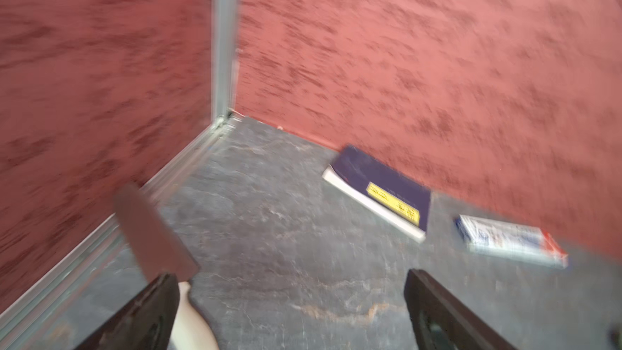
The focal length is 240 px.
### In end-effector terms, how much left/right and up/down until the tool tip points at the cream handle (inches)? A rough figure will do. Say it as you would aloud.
left four inches; down six inches

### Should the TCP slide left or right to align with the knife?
left

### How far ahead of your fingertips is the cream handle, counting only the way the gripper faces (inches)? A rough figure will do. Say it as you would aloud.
two inches

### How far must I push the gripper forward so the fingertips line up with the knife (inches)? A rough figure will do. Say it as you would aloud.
five inches

